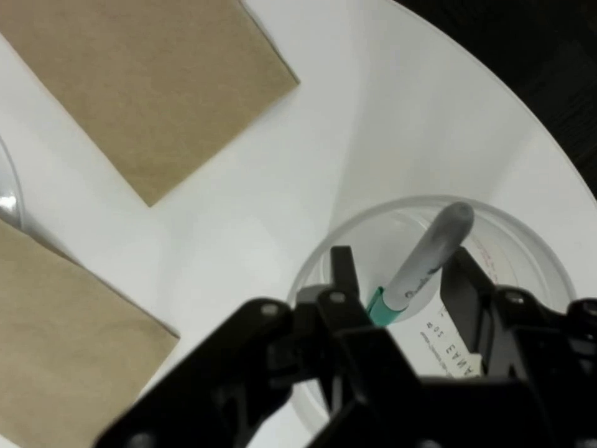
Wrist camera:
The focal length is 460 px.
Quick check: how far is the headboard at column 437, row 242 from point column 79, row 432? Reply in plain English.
This photo doesn't show any headboard.
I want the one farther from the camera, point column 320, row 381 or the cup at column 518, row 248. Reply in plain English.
Of point column 320, row 381 and the cup at column 518, row 248, the one with the larger depth is the cup at column 518, row 248.
